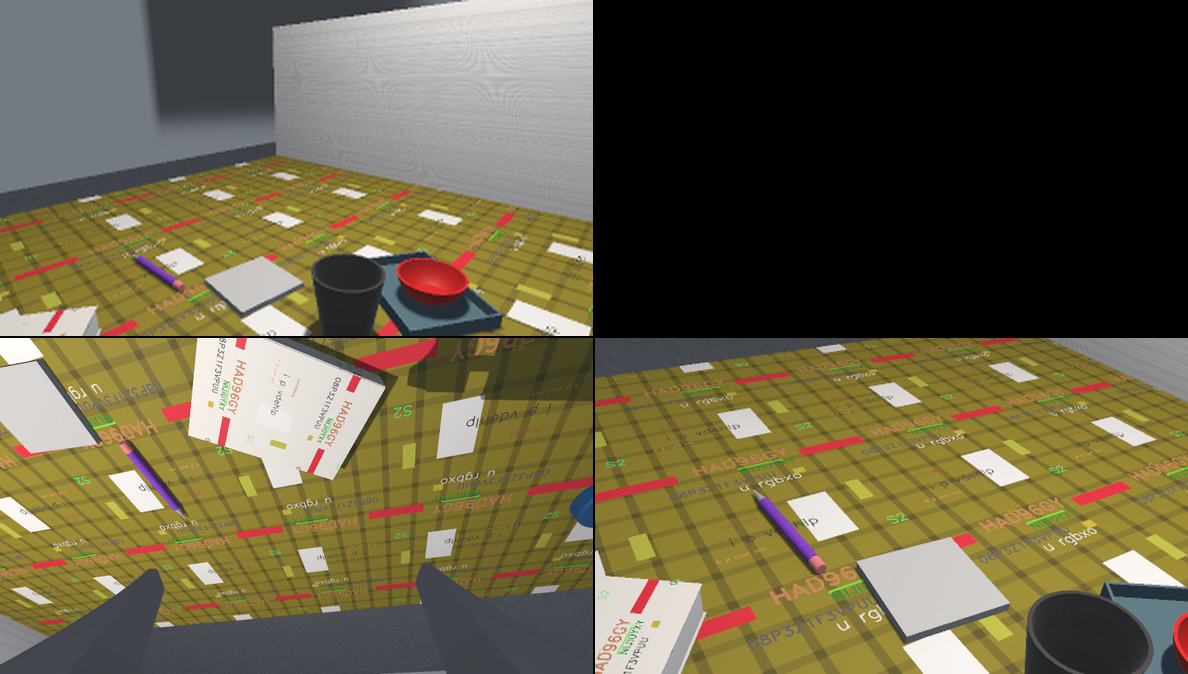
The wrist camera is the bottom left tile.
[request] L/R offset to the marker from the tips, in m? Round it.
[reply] 0.19 m left
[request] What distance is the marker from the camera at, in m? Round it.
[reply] 0.37 m
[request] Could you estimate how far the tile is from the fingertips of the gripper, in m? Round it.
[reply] 0.38 m
